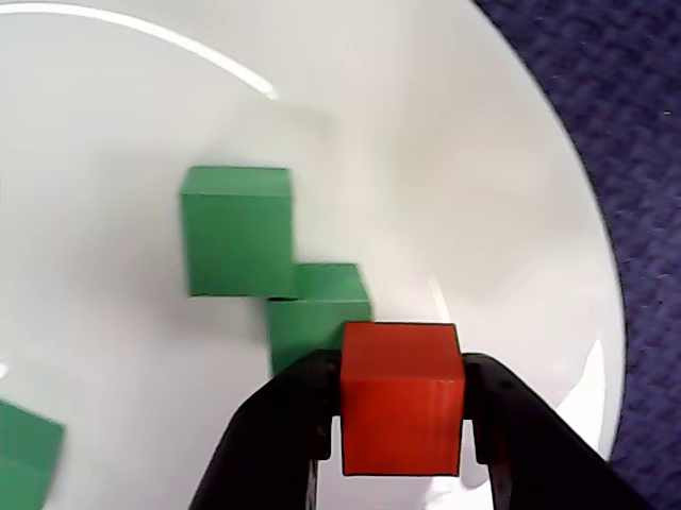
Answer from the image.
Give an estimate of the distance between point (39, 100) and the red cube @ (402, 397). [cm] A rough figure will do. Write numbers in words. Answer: Ten centimetres
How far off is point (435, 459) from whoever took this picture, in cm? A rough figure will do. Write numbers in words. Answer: Eleven centimetres
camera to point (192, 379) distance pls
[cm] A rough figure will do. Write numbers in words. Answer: Fourteen centimetres
